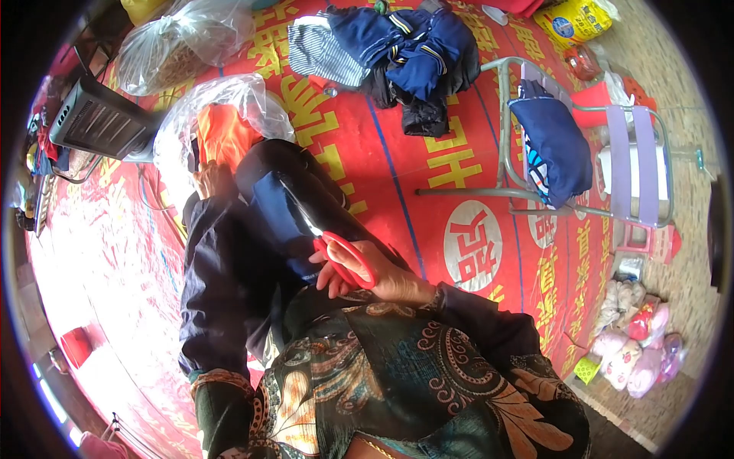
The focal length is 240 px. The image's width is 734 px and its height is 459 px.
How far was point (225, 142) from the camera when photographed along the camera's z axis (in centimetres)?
56.8

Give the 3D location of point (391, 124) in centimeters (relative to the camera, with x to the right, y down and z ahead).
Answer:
(7.6, -40.5, 80.4)

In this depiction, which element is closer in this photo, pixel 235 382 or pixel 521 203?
pixel 235 382

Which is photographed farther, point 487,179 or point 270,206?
point 487,179

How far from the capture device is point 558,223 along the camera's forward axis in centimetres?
108.5

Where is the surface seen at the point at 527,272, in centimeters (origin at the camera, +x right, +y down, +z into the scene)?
(85.4, 21.3, 106.3)

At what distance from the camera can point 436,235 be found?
35.56 inches

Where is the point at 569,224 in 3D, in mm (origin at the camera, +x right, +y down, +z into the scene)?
(1324, -60, 1140)

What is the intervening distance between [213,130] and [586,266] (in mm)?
2365

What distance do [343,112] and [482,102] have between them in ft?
2.138

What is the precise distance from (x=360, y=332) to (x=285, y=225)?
17.3 centimetres

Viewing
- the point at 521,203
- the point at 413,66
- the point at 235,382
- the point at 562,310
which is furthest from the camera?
the point at 562,310

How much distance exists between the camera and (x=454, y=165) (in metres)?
0.887

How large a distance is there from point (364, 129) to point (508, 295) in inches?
41.64

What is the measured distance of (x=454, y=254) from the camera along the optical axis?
938 mm

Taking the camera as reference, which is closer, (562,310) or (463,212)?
(463,212)

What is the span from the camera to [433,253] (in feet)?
2.990

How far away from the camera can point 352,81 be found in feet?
2.043

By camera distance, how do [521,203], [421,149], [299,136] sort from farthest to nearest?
[521,203] > [421,149] > [299,136]

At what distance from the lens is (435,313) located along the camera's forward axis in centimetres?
30.9

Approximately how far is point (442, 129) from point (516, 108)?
39.4 centimetres

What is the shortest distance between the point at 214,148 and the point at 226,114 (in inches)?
4.40

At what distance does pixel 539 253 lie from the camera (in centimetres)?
107.9
